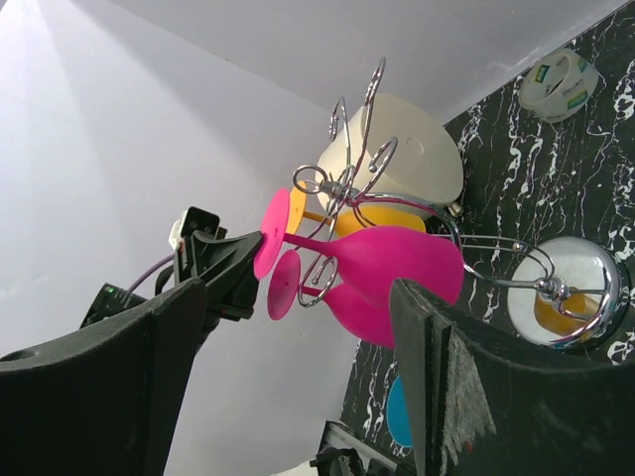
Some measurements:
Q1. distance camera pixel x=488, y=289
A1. 59.4 cm.

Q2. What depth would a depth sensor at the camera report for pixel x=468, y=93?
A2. 82.7 cm.

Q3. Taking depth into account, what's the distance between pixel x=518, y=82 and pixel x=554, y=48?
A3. 7.3 cm.

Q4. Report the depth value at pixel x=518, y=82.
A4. 70.7 cm.

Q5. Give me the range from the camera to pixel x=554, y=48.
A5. 65.9 cm.

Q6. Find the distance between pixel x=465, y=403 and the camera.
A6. 8.0 cm.

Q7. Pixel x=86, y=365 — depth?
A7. 7.0 cm.

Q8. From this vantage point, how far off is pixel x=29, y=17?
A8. 79.1 cm.

